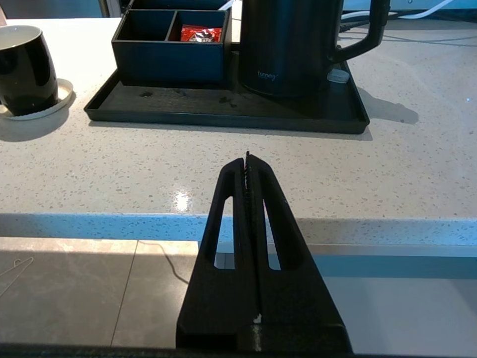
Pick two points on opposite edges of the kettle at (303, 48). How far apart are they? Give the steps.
Actual size ≈ 16.8 cm
Edges: (240, 48), (372, 48)
Apparent size = 372 − 240 = 132 px
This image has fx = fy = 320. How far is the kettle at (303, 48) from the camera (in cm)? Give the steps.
Distance from the camera = focal length × actual size / apparent size = 320 × 16.8 / 132 = 40.7 cm
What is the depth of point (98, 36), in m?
0.641
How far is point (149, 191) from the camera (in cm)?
31.7
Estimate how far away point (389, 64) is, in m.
0.505
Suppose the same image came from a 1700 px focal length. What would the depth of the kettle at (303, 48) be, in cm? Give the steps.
Distance from the camera = focal length × actual size / apparent size = 1700 × 16.8 / 132 = 216.4 cm
